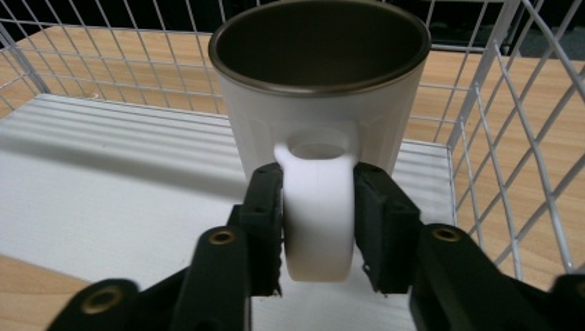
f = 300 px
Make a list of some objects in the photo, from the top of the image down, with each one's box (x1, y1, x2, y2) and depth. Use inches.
white wire basket: [0, 0, 585, 290]; 5.6 in
white board: [0, 95, 454, 331]; 8.3 in

